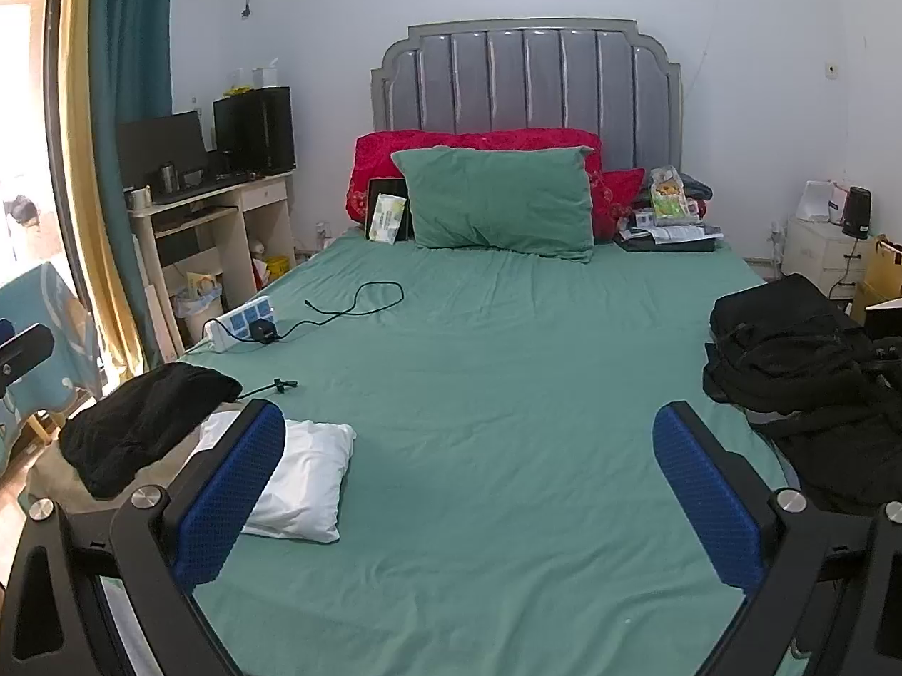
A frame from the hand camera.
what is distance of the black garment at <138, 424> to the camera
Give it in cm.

50.1

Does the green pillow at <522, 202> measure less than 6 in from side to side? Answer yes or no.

no

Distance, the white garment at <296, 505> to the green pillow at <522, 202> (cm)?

111.0

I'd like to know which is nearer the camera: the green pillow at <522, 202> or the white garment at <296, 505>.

white garment

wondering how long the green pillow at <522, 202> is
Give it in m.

0.609

